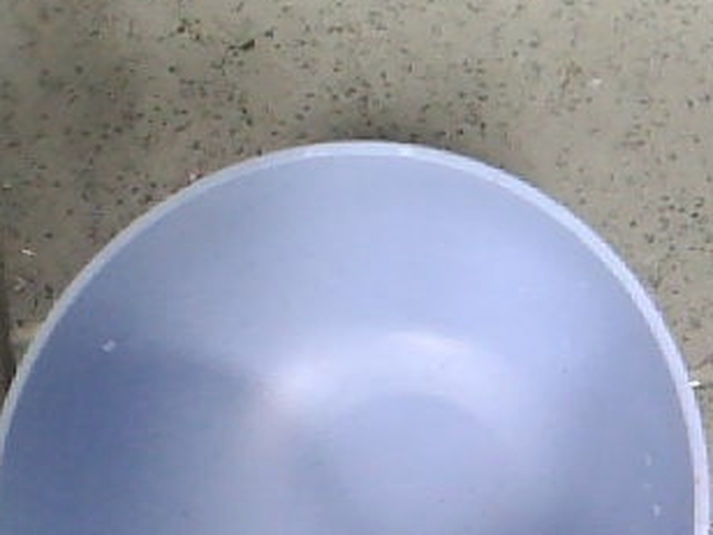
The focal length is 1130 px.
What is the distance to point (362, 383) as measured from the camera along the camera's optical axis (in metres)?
0.307

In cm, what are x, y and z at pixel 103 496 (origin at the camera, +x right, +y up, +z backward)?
(-6.1, -5.6, -28.1)

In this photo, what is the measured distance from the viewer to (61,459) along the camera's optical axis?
0.892 ft

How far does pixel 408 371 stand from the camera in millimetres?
305

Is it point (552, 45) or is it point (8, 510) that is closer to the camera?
point (8, 510)

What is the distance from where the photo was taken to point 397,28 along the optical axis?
344 mm

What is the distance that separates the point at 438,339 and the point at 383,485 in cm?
4.2

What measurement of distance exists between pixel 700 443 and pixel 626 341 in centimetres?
3.3

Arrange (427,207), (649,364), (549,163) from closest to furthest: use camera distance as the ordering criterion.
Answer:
(649,364) → (427,207) → (549,163)

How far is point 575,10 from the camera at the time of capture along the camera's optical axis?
1.088 feet

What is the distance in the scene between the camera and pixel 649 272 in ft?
0.988

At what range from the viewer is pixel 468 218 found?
10.46 inches

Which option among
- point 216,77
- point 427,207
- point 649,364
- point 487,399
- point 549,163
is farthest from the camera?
point 216,77

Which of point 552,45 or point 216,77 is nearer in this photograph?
point 552,45

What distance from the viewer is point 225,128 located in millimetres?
348

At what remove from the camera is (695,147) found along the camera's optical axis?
0.309m

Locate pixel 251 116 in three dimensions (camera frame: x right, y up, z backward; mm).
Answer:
(-31, 45, -347)

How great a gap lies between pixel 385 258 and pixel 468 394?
4.3 centimetres

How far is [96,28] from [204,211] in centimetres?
12.3

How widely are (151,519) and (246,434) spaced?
0.111 feet

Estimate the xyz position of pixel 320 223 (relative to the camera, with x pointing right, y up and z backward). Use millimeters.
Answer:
(-9, 11, -283)

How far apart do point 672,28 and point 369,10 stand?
0.298 ft

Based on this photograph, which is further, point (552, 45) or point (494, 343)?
point (552, 45)
